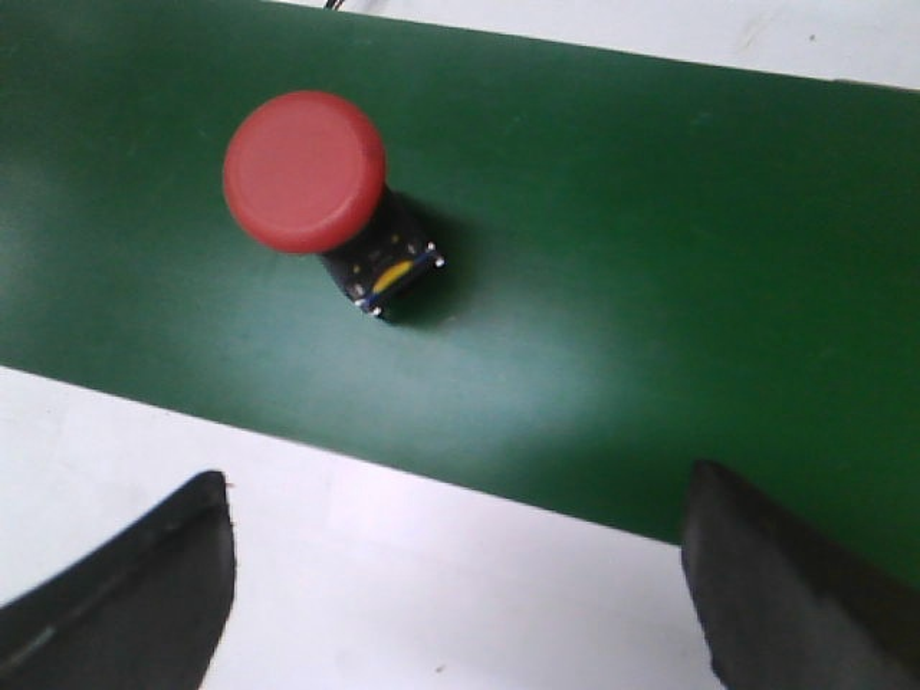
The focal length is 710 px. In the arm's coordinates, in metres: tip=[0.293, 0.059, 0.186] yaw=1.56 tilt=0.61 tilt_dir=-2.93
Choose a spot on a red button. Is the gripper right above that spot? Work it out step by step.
Red button: pixel (305, 173)
Spot straight below the gripper: (522, 510)
Offset right in the picture: about -0.039 m
Offset up in the picture: about 0.076 m
Picture right, in the arm's axes = (cos(yaw), sin(yaw)) = (cos(1.56), sin(1.56)) = (0.011, 1.000)
Picture up, in the arm's axes = (-sin(yaw), cos(yaw)) = (-1.000, 0.011)
Move = offset right * picture right + offset up * picture up = -0.039 * (0.011, 1.000) + 0.076 * (-1.000, 0.011) = (-0.076, -0.038) m
New position = tip + move = (0.293, 0.059) + (-0.076, -0.038) = (0.217, 0.021) m
Length of the move = sqrt((-0.076)^2 + (-0.038)^2) = 0.085 m
Lined up (within 0.02 m)? 0.085 >= 0.02, so no
